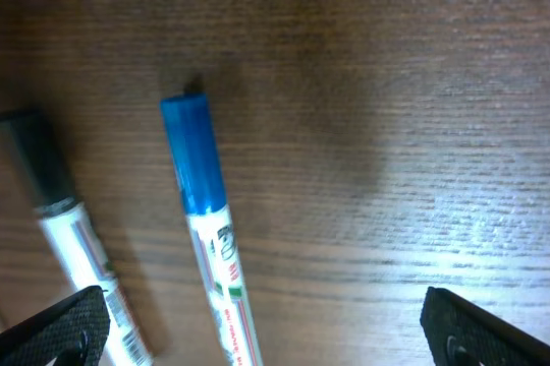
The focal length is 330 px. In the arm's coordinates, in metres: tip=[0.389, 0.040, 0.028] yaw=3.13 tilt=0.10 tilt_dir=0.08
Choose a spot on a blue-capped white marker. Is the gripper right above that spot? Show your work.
Blue-capped white marker: at (185, 110)
Where the gripper would land: (278, 227)
Error right in the picture ≈ -0.028 m
Error up in the picture ≈ 0.050 m
Picture right, in the arm's axes = (cos(yaw), sin(yaw)) = (cos(3.13), sin(3.13)) = (-1.000, 0.012)
Picture up, in the arm's axes = (-sin(yaw), cos(yaw)) = (-0.012, -1.000)
Move = error right * picture right + error up * picture up = -0.028 * (-1.000, 0.012) + 0.050 * (-0.012, -1.000) = (0.027, -0.050) m
New position = tip + move = (0.389, 0.040) + (0.027, -0.050) = (0.416, -0.010) m
Distance to move = sqrt(0.027^2 + (-0.050)^2) = 0.057 m
Lined up (within 0.02 m)? 0.057 >= 0.02, so no
